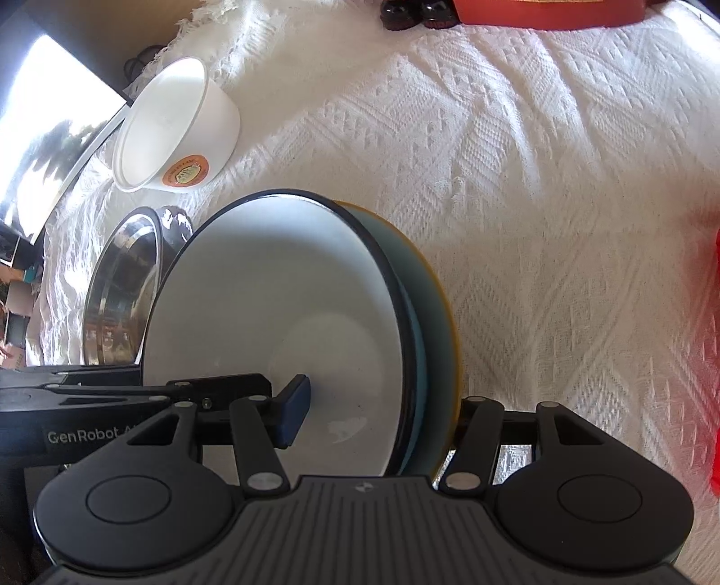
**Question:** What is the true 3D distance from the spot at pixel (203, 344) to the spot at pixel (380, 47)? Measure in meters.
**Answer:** Approx. 0.292 m.

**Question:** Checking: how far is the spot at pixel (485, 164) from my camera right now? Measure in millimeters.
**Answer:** Approx. 181 mm.

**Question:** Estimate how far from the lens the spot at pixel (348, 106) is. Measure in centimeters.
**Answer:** Approx. 24.1 cm.

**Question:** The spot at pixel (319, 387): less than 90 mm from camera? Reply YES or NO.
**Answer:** NO.

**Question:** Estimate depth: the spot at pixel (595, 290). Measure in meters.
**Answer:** Approx. 0.141 m.

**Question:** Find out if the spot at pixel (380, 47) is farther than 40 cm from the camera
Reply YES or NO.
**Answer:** NO.

